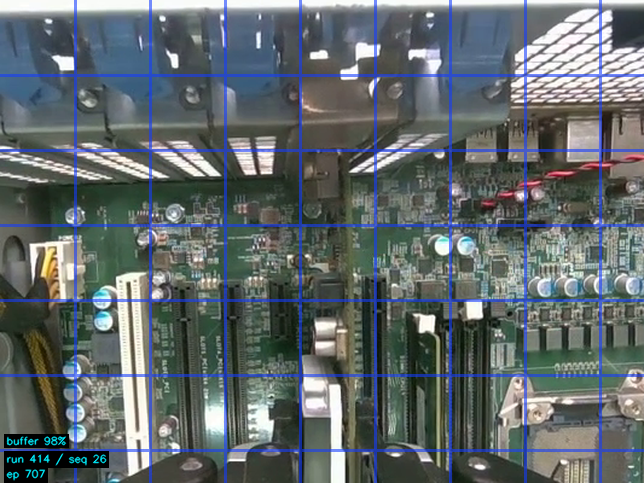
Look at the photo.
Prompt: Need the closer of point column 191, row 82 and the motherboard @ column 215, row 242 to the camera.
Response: Point column 191, row 82.

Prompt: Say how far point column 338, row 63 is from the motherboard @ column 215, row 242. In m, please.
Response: Around 0.124 metres.

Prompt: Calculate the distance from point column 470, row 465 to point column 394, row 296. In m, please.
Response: Around 0.115 metres.

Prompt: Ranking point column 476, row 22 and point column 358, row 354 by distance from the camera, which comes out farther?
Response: Point column 358, row 354.

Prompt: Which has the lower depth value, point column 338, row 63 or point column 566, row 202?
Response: Point column 338, row 63.

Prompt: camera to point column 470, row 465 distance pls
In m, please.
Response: Around 0.100 metres.

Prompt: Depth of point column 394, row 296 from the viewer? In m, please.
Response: Around 0.213 metres.

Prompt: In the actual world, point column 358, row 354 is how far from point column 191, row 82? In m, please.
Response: Around 0.148 metres.

